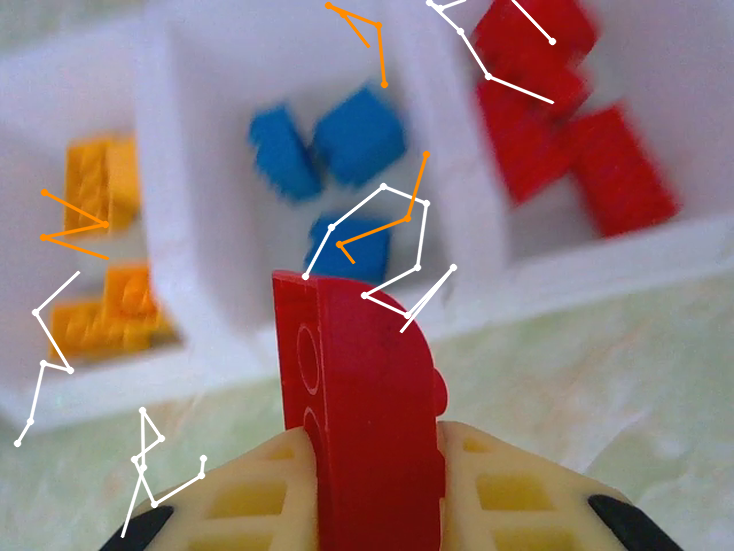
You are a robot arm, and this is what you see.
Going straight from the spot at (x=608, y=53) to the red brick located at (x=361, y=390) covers 27 cm.
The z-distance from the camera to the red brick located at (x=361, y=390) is 7 cm.
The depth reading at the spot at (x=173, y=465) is 25 cm.
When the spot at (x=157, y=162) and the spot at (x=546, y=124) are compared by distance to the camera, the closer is the spot at (x=157, y=162).
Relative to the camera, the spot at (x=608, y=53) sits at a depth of 25 cm.
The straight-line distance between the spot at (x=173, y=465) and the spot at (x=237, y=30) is 23 cm.
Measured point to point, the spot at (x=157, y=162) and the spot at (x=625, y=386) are 24 cm apart.
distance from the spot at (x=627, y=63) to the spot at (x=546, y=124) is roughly 6 cm
